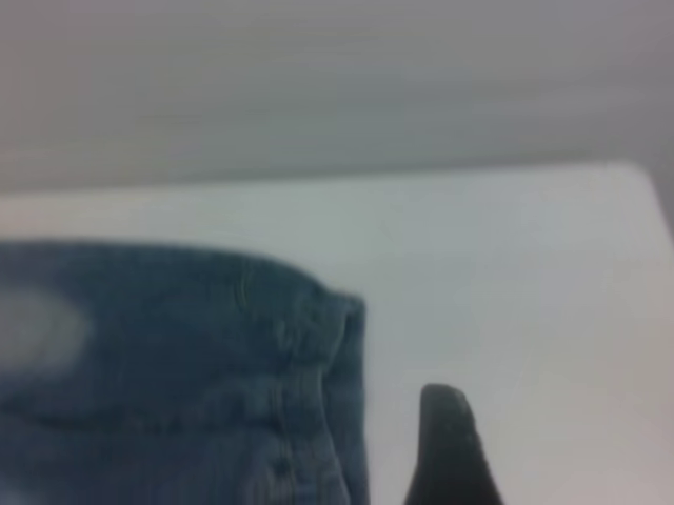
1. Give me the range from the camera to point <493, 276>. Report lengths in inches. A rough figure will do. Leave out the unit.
25
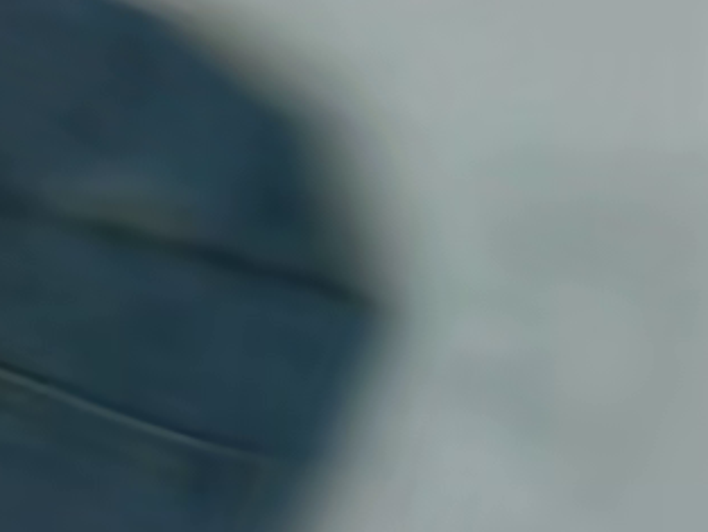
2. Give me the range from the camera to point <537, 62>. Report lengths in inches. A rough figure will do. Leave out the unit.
14
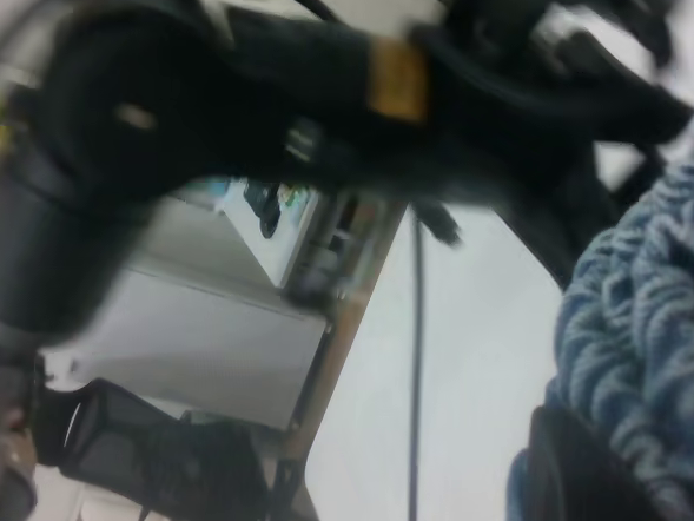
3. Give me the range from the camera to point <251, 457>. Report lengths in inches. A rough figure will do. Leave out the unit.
112
